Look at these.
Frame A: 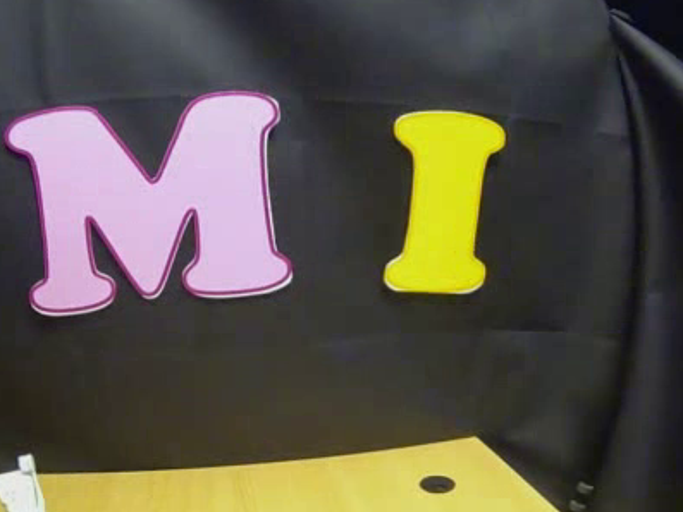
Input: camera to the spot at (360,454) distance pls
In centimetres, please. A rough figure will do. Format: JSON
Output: {"estimate_cm": 87}
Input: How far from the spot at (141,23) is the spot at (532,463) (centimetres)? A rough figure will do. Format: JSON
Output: {"estimate_cm": 106}
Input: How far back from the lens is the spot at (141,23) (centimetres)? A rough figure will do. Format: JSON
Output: {"estimate_cm": 63}
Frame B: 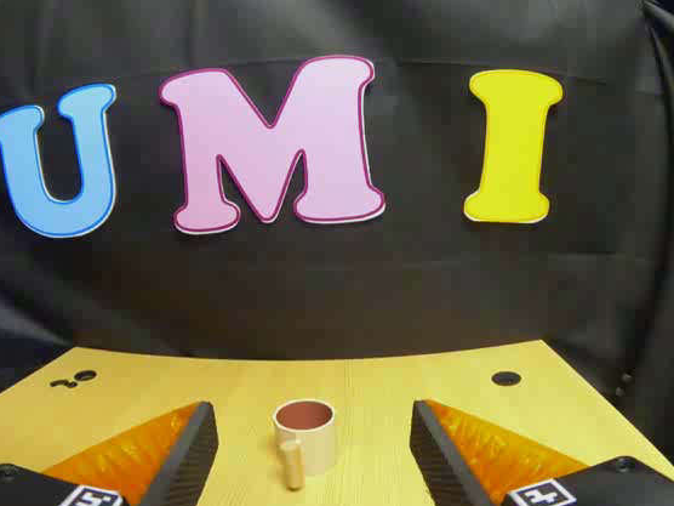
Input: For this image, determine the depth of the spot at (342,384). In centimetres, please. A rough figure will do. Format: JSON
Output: {"estimate_cm": 66}
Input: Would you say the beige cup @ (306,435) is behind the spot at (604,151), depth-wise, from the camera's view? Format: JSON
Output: {"estimate": false}
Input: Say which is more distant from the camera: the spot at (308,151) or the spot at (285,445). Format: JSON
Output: {"estimate": "spot at (308,151)"}
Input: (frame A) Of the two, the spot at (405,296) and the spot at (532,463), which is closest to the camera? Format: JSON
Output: {"estimate": "spot at (405,296)"}
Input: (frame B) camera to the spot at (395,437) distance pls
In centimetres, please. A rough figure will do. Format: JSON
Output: {"estimate_cm": 50}
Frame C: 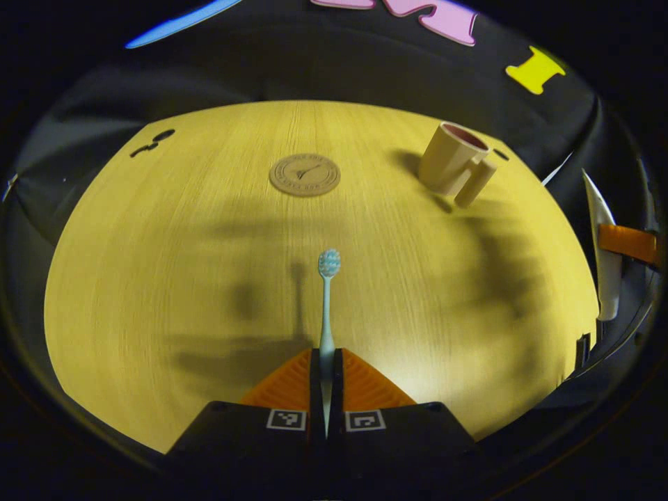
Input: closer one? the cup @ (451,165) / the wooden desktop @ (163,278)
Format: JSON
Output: {"estimate": "wooden desktop"}
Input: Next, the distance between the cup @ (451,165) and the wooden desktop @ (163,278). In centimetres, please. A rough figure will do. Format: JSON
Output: {"estimate_cm": 36}
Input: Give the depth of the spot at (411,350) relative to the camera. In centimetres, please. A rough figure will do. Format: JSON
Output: {"estimate_cm": 17}
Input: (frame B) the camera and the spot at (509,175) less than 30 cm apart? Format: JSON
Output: {"estimate": false}
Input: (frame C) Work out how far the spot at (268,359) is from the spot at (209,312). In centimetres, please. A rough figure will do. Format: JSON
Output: {"estimate_cm": 7}
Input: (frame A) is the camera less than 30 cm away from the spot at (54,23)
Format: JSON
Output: {"estimate": false}
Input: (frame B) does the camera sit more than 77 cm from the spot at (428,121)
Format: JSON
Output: {"estimate": false}
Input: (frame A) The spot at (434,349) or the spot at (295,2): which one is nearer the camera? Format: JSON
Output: {"estimate": "spot at (295,2)"}
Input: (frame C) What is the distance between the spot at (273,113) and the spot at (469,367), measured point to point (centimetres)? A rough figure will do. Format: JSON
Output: {"estimate_cm": 55}
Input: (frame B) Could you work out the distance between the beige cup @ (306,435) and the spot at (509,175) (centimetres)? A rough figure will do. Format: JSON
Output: {"estimate_cm": 55}
